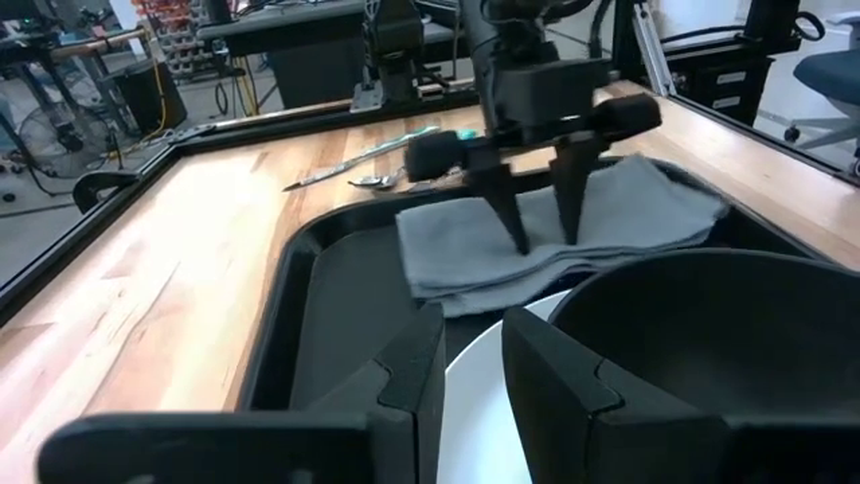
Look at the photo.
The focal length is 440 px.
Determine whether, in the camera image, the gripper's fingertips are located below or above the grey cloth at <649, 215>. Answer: Below.
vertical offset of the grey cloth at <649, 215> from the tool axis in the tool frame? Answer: Down: 4.1 centimetres.
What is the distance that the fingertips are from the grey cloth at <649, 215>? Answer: Approx. 29.4 centimetres.
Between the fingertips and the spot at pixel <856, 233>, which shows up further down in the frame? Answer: The fingertips.
